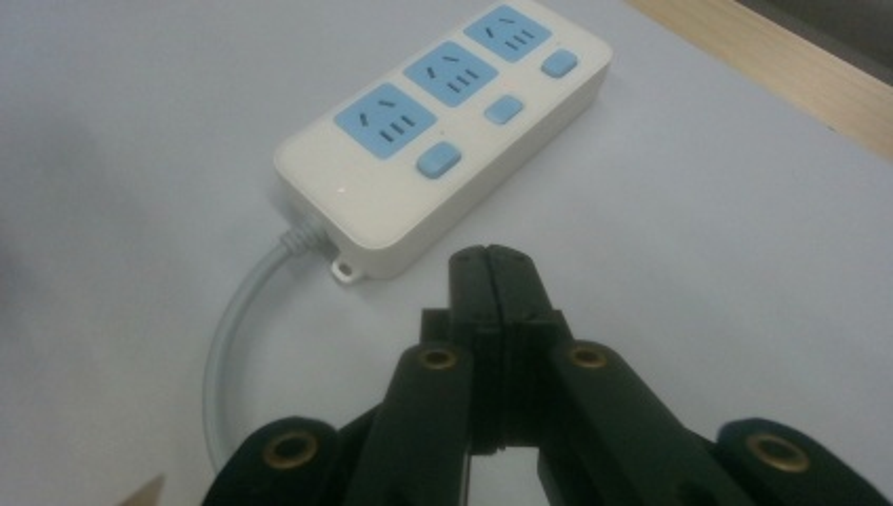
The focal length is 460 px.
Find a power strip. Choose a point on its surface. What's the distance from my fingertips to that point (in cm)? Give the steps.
Where the fingertips would meet: at (481, 279), depth ~ 11.2 cm
Power strip: at (401, 159), depth ~ 19.3 cm
Forward = object depth - fingertip depth = 19.3 - 11.2 = 8.1 cm
Right of the fingertips ~ -2.8 cm
Down from the fingertips ~ -4.6 cm
Distance = sqrt(forward**2 + right**2 + down**2) = sqrt(8.1**2 + (-2.8)**2 + (-4.6)**2) = 9.7 cm
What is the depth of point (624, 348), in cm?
18.9
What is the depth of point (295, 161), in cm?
19.1
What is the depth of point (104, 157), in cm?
22.4
